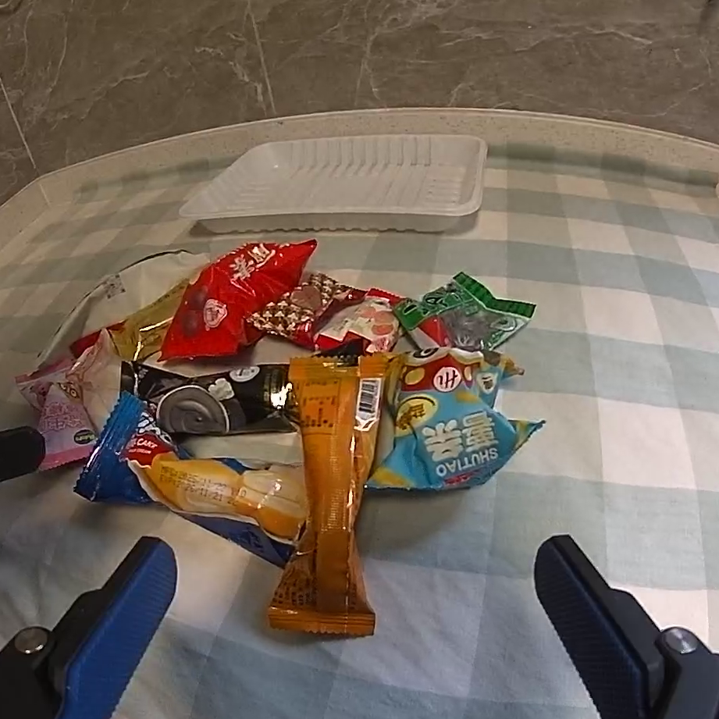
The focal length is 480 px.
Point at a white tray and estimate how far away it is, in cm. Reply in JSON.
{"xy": [358, 182], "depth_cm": 46.0}
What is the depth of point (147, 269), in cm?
33.7
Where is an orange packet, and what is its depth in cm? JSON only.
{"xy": [319, 595], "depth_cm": 17.9}
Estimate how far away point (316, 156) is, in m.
0.50
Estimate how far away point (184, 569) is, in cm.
20.8
